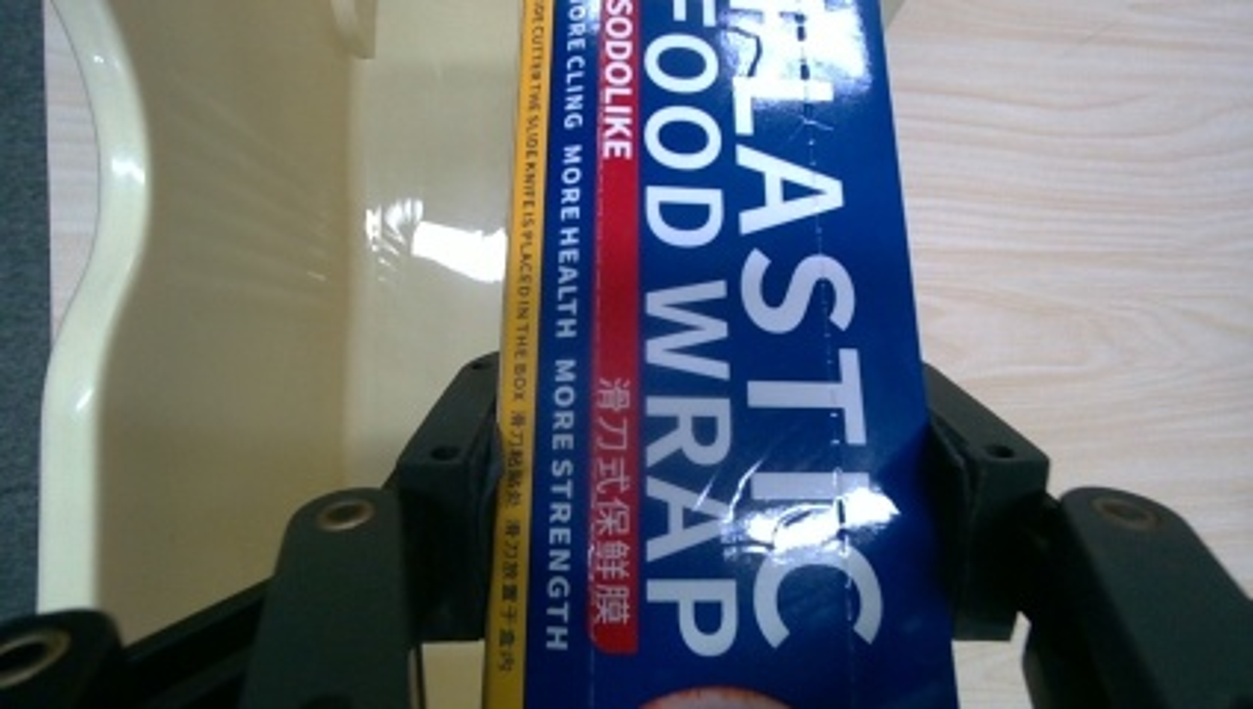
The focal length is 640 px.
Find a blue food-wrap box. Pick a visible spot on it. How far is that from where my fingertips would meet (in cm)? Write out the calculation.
Where the fingertips would meet: at (681, 397), depth: about 11.4 cm
Blue food-wrap box: at (716, 580), depth: about 7.7 cm
Ahead = object depth - fingertip depth = 7.7 - 11.4 = -3.7 cm
Right of the fingertips: about 0.1 cm
Down from the fingertips: about 1.9 cm
Straight-line distance = sqrt(ahead^2 + right^2 + down^2) = sqrt((-3.7)^2 + 0.1^2 + 1.9^2) = 4.2 cm
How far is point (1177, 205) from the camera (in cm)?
34.9
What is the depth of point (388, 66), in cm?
28.1
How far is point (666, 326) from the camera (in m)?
0.085
